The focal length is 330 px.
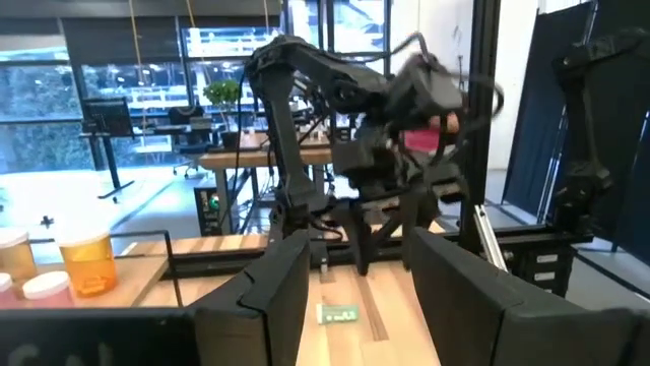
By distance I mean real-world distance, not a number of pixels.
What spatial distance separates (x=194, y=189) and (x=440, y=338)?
270.1cm

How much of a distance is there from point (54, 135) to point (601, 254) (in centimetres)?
560.8

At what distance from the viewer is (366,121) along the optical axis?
41.7 centimetres

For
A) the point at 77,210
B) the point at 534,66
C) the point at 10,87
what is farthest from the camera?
the point at 10,87

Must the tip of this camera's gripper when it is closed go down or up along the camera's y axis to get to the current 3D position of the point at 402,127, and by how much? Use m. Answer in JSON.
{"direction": "up", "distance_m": 0.086}

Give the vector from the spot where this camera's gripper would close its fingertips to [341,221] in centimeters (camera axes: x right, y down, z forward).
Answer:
(0.5, 2.0, 26.4)

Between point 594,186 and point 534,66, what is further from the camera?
point 534,66

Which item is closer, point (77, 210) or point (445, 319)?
point (445, 319)

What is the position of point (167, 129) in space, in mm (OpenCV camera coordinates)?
(-1930, -676, 3916)

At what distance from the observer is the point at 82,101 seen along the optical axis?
12.525 feet

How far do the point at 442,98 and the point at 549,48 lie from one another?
3207 millimetres

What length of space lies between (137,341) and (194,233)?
284.8 cm

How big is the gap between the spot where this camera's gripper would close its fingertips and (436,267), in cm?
3.1

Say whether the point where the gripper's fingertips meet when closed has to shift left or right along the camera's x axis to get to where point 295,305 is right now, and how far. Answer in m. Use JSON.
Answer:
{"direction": "left", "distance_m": 0.018}

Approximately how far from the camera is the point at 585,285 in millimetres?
2030

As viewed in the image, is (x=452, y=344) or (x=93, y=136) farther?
(x=93, y=136)

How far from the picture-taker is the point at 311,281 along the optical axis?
612 millimetres

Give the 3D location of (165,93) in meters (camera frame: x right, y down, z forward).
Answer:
(-1.957, -1.115, 3.916)

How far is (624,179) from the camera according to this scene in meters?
2.252

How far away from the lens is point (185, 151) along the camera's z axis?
4.055m

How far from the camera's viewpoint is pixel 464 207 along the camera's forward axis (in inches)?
26.52

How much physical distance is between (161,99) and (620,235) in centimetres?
460.9

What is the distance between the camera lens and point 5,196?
366.9 cm

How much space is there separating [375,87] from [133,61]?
4.339 metres

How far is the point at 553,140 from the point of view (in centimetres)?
278.3

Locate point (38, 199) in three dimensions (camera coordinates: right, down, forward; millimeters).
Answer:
(-3208, 150, 3595)

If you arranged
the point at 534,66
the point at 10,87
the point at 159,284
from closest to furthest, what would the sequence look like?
the point at 159,284 < the point at 534,66 < the point at 10,87
